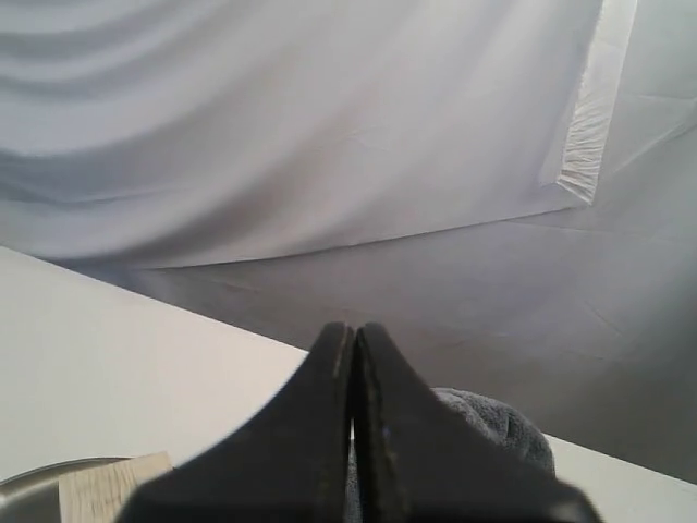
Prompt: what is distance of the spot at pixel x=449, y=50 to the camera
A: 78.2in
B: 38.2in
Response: B

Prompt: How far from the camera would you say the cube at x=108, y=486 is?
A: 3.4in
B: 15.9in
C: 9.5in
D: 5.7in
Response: B

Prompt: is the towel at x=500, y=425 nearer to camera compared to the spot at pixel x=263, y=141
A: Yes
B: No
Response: A

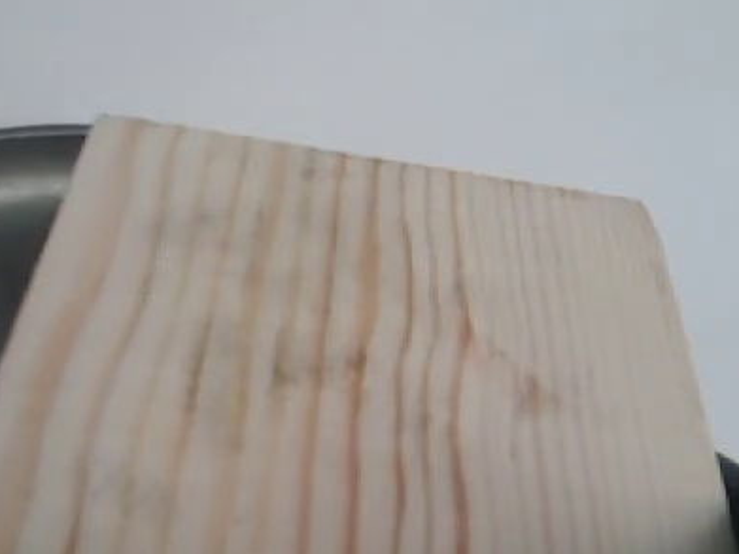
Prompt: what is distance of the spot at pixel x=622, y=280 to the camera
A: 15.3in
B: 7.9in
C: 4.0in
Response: C

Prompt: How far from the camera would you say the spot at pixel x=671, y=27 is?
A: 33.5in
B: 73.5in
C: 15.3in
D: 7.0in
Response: C

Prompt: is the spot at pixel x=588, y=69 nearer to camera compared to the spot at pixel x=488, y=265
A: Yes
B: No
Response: B

